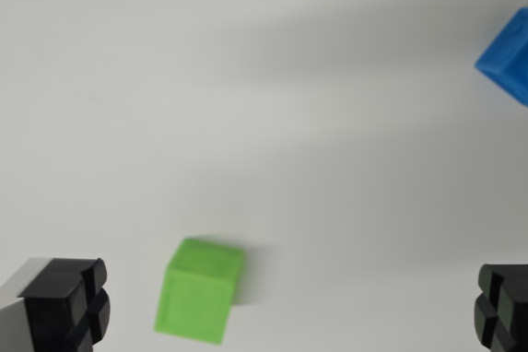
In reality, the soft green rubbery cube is 4.9 centimeters wide.
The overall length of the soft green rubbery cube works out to 7.5 centimeters.
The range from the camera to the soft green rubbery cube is 34.4 centimeters.
